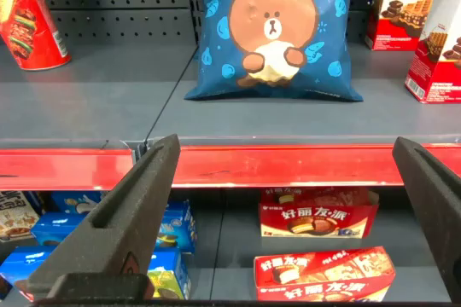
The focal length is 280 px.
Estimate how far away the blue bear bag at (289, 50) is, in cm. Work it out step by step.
Actual span ≈ 16.4 cm
Endpoints: (199, 50), (347, 50)
Span in pixels = 347 - 199 = 148 px
Depth = focal length × actual span / span in pixels = 280 × 16.4 / 148 = 31.0 cm
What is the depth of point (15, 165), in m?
0.27
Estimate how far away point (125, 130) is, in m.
0.29
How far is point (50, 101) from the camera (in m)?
0.33
